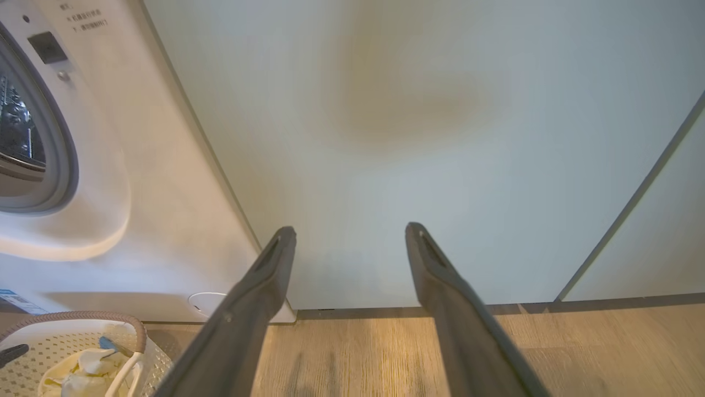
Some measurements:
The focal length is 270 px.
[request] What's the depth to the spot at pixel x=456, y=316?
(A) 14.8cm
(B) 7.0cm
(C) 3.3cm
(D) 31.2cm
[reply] B
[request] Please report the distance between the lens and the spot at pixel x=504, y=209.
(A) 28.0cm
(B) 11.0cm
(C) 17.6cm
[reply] A
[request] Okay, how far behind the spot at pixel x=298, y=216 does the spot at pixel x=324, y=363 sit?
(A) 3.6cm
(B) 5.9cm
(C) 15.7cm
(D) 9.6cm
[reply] C
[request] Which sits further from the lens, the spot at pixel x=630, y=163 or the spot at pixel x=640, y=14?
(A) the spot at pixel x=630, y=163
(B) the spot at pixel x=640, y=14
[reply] A
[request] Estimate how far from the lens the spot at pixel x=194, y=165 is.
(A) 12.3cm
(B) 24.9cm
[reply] B
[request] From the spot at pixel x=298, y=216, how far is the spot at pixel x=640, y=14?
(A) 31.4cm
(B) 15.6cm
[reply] A
